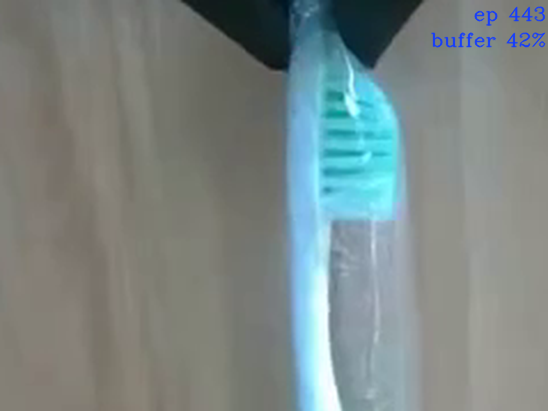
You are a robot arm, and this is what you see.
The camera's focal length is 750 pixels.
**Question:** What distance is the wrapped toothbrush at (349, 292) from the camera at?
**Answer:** 10.9 cm.

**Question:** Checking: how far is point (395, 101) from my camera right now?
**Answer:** 10.6 cm.

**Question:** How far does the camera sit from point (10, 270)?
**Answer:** 12.1 cm.

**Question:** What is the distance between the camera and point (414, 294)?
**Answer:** 10.9 cm.

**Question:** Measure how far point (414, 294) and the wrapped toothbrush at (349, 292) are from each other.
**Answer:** 0.9 cm.

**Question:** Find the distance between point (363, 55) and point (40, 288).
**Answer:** 6.1 cm.

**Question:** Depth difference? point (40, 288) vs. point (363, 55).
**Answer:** 2.3 cm.

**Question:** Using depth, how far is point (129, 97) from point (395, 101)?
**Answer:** 3.9 cm.

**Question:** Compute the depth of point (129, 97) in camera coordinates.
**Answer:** 11.1 cm.

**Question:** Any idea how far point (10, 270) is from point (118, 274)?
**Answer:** 1.7 cm.

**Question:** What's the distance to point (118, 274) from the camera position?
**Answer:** 11.7 cm.

